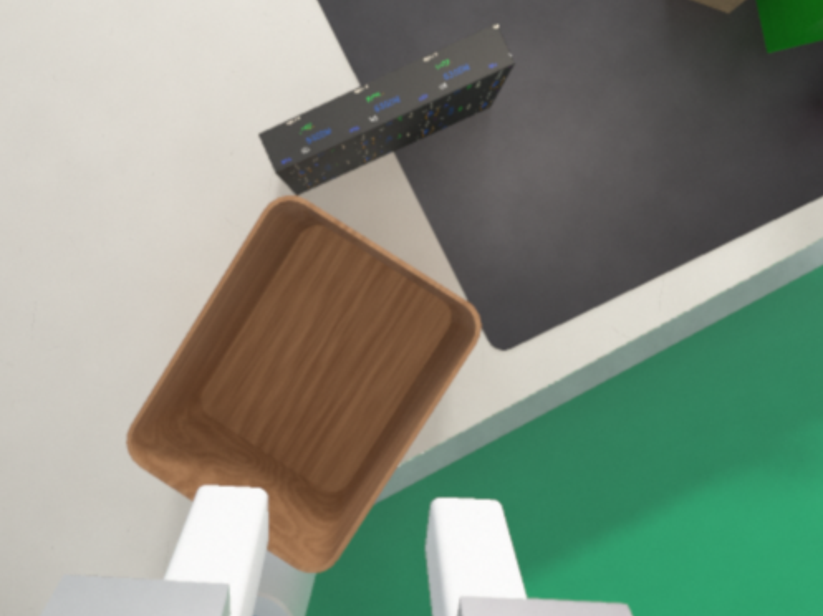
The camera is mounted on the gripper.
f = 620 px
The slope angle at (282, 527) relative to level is 90°.
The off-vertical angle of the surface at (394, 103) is 90°.
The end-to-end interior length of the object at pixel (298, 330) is 22.6 cm.
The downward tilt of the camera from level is 87°.
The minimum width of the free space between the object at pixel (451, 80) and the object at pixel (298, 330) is 3.0 cm.
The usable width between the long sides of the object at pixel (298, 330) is 17.5 cm.
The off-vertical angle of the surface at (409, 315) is 90°.
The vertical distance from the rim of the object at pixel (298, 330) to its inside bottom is 17.3 cm.
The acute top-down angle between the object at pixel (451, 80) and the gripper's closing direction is 27°.
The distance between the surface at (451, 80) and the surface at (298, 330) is 27.8 cm.
